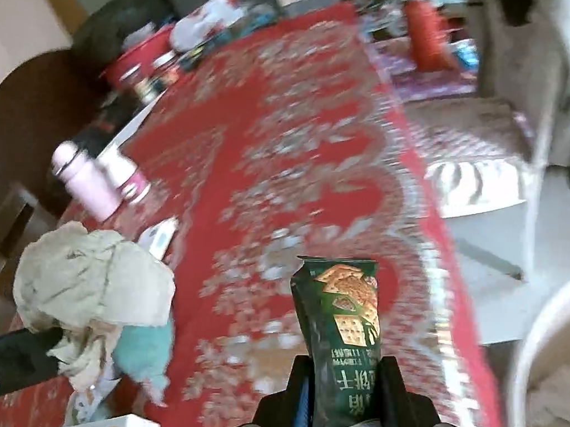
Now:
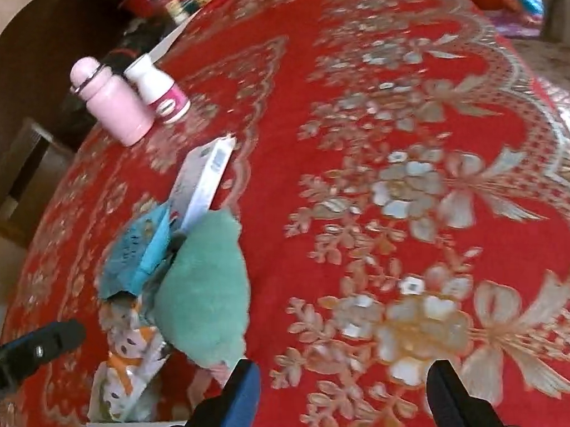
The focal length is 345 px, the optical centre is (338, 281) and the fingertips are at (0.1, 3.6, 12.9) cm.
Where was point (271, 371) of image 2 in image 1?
[183, 388]
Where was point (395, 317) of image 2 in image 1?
[260, 349]
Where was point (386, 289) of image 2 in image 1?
[257, 330]
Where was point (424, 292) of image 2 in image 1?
[281, 330]
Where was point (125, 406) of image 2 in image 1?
[89, 412]
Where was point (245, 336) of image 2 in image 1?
[169, 365]
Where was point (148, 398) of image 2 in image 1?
[104, 409]
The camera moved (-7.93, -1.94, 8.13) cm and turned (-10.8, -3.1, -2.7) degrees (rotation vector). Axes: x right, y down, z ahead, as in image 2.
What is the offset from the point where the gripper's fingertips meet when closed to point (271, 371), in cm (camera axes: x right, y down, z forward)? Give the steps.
In image 1: (183, 388)
Lens distortion: too large to triangulate
Depth ≈ 19.8 cm
Right of the camera ≈ -4.0 cm
Down from the camera ≈ 5.4 cm
From the fingertips = (right, down, depth) − fingertips = (-4.0, 5.4, 19.8) − (0.1, 3.6, 12.9) = (-4.1, 1.8, 6.9) cm
Between the fingers? no
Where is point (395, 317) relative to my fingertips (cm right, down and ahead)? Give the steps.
In image 1: (260, 349)
Lens distortion: small
With the camera's turn undone = (260, 349) rotated by (10.8, 3.1, 2.7) degrees = (279, 280)
Parallax in x = 279 − 395 = -116 px
Pixels from centre = 279 − 338 = -59 px
Depth = (focal length × move right − pixels from centre × move ahead) ÷ parallax = (345 × (-7.93) − (-59) × 8.13) ÷ (-116) = (-2735.85 − (-479.67)) ÷ (-116) = -2256.18 ÷ (-116) = 19.4 cm
Right of the camera = (x − centre x) × depth ÷ focal length = (395 − 338) × 19.4 ÷ 345 = 3.2 cm
Down from the camera = (y − centre y) × depth ÷ focal length = (317 − 281) × 19.4 ÷ 345 = 2.0 cm
From the fingertips = (right, down, depth) − fingertips = (3.2, 2.0, 19.4) − (0.1, 3.6, 12.9) = (3.1, -1.6, 6.5) cm
Between the fingers? no
